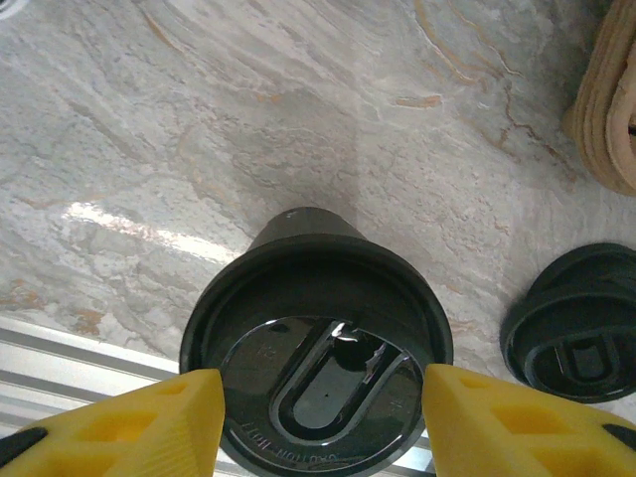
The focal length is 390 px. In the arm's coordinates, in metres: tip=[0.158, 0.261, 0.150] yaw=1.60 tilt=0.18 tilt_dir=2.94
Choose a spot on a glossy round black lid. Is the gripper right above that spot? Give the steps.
Glossy round black lid: pixel (318, 308)
Where the gripper would land: (320, 351)
Offset right in the picture ≈ -0.001 m
Offset up in the picture ≈ 0.013 m
Picture right, in the arm's axes = (cos(yaw), sin(yaw)) = (cos(1.60), sin(1.60)) = (-0.029, 1.000)
Picture up, in the arm's axes = (-sin(yaw), cos(yaw)) = (-1.000, -0.029)
Move = offset right · picture right + offset up · picture up = -0.001 · (-0.029, 1.000) + 0.013 · (-1.000, -0.029) = (-0.013, -0.001) m
New position = tip + move = (0.158, 0.261) + (-0.013, -0.001) = (0.145, 0.260) m
Length of the move = √((-0.013)² + (-0.001)²) = 0.013 m
Lined up (within 0.02 m)? 0.013 < 0.02, so yes
